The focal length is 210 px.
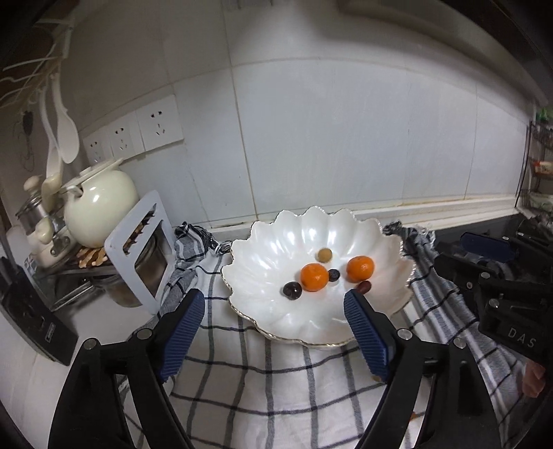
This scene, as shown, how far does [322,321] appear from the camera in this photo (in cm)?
27.9

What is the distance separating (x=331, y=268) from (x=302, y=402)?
23.1cm

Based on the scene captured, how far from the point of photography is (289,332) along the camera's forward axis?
10.19 inches

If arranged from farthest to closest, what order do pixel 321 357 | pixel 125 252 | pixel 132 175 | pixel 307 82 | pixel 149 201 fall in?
pixel 132 175 → pixel 149 201 → pixel 307 82 → pixel 125 252 → pixel 321 357

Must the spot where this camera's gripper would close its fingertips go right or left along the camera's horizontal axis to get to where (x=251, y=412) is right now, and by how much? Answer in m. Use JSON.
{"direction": "left", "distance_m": 0.027}

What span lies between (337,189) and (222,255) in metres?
0.275

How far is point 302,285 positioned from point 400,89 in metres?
0.421

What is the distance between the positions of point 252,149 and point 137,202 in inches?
9.30

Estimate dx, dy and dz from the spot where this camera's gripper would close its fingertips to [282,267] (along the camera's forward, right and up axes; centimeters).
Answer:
(24.3, 1.5, -2.4)

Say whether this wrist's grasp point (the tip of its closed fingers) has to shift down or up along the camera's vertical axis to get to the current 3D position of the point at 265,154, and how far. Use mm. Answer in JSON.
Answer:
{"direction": "up", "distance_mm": 182}

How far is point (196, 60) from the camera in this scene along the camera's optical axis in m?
0.254

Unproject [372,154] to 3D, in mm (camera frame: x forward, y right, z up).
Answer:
(371, 197, 160)

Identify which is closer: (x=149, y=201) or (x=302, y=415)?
(x=302, y=415)

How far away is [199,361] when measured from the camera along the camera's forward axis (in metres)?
0.249

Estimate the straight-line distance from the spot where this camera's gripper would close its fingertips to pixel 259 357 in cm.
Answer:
17.8

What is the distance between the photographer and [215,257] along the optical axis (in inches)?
16.90

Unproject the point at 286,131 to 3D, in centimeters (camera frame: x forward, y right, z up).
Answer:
(34.6, 2.2, 18.4)

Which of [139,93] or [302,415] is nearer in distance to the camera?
[302,415]

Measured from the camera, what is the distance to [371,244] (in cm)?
36.0

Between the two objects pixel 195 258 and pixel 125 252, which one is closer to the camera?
pixel 125 252

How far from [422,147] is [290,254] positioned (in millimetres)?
375

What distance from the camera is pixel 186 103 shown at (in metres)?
0.301

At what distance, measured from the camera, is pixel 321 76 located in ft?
0.936

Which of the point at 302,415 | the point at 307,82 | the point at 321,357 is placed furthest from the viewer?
the point at 307,82

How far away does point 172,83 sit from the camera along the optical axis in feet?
0.896

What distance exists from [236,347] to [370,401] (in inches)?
7.67

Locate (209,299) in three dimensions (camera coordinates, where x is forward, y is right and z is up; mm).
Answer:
(347, -111, -112)
